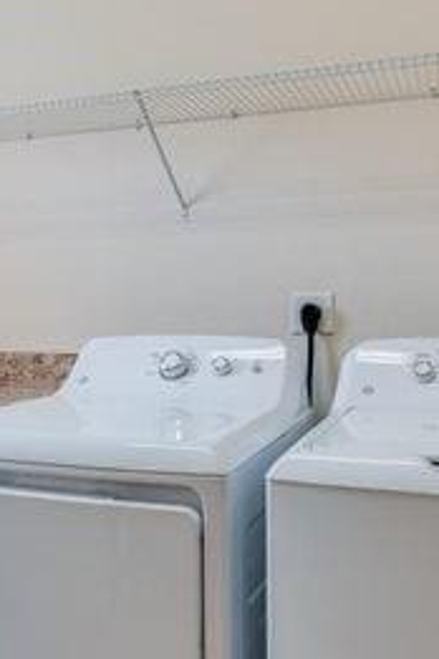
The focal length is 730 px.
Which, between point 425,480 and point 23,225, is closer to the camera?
point 425,480

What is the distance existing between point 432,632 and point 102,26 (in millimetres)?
1873

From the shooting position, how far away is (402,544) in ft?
3.33

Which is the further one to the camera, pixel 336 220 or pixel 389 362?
pixel 336 220

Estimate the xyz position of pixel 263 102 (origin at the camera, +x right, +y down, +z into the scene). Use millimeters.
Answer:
(123, -630, 1974)

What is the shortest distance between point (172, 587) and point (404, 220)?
3.74ft

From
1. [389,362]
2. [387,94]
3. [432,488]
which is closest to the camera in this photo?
[432,488]

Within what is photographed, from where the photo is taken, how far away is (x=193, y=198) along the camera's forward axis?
208cm

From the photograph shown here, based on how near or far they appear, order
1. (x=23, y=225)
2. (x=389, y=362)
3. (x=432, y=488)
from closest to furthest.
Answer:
(x=432, y=488) < (x=389, y=362) < (x=23, y=225)

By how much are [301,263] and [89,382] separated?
0.65 metres

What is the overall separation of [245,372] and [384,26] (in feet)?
3.25

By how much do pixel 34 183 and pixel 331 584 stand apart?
1664 mm

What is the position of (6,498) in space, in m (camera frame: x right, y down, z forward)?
(-0.36, 0.29, 1.27)

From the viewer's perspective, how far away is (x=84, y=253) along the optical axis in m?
2.21

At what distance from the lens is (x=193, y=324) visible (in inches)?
81.9

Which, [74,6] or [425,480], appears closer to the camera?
[425,480]

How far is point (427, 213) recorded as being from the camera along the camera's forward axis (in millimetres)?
1859

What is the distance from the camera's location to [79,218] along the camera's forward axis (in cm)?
222

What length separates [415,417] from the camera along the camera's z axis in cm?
144

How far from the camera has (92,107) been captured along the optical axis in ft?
7.07

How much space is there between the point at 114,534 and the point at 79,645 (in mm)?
203

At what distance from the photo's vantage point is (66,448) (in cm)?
123

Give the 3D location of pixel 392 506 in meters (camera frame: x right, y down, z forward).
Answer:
(0.24, 0.24, 1.02)
